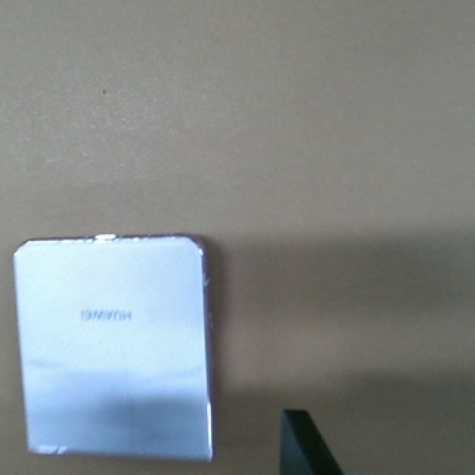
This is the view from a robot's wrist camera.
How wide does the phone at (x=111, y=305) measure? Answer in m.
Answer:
Around 0.073 meters, I'd say.
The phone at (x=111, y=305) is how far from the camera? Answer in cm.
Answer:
It's 19.7 centimeters away.
